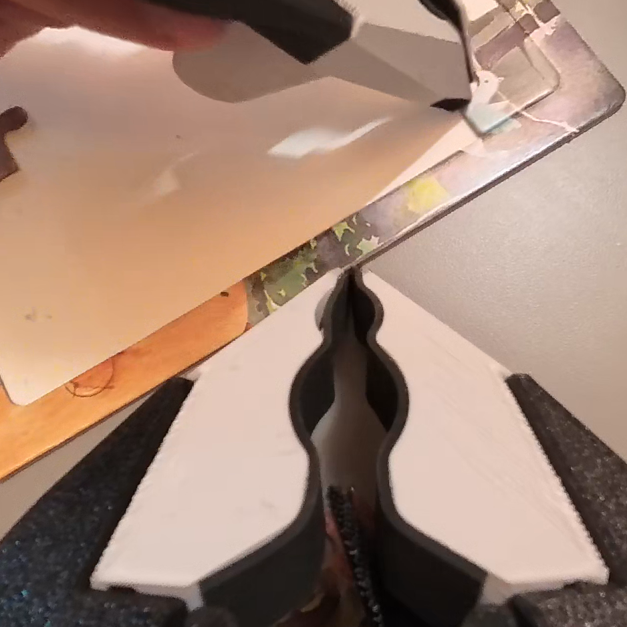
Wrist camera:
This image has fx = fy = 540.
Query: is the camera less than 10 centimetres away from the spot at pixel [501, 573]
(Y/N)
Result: Y
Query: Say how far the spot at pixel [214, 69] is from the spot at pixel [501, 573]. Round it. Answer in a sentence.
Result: The distance is about 13 centimetres.
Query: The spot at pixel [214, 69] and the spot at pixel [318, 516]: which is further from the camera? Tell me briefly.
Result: The spot at pixel [214, 69].
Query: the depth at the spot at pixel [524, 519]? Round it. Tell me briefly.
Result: Roughly 7 centimetres.
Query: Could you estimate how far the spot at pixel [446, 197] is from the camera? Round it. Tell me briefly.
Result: 16 centimetres.
